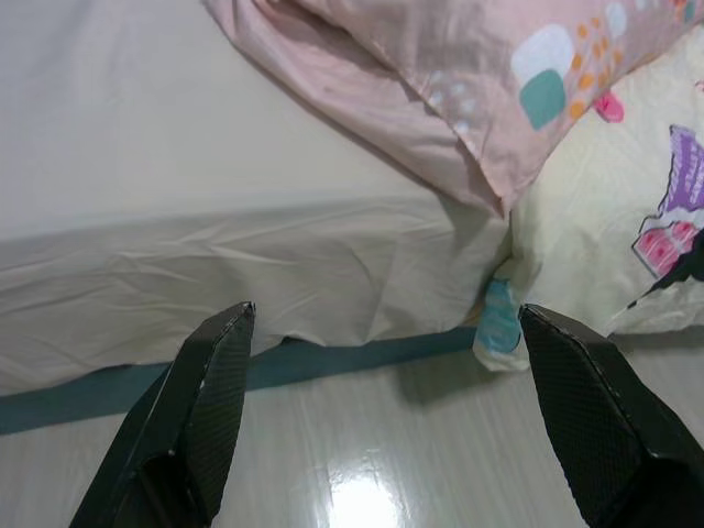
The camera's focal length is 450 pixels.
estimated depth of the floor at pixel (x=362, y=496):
65.6 centimetres
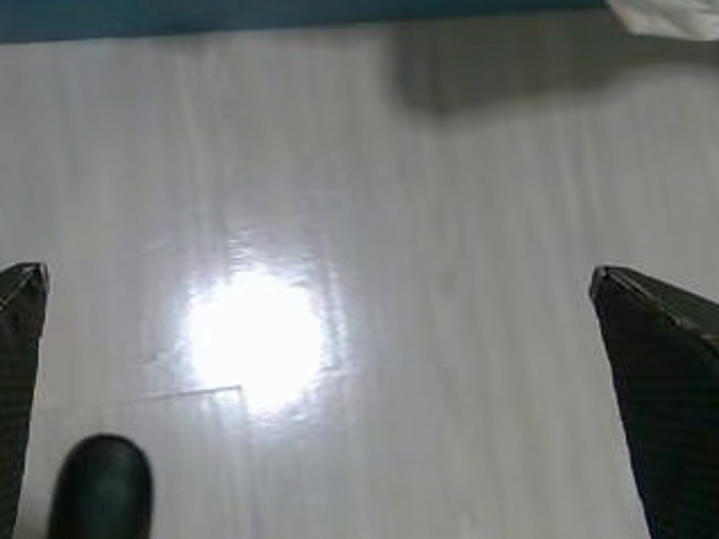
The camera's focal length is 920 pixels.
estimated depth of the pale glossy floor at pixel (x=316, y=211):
68.7 centimetres
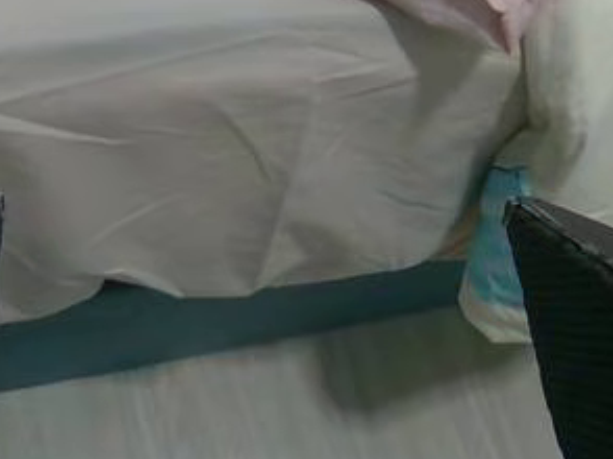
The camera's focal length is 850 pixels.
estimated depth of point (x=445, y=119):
47.8 centimetres
